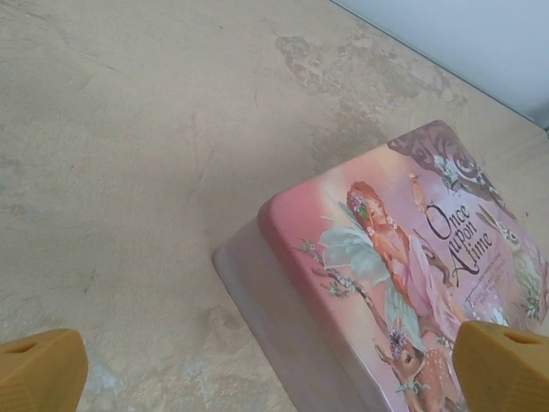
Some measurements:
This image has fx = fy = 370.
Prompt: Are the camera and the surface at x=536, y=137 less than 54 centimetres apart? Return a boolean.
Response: False

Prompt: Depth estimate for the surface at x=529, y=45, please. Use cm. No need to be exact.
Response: 69 centimetres.

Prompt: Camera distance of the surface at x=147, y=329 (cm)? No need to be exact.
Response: 22 centimetres.

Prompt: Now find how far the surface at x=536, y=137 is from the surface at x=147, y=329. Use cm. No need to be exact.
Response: 81 centimetres.

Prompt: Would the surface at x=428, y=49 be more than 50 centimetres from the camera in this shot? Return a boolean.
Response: True

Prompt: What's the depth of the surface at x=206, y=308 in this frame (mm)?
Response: 243 millimetres.

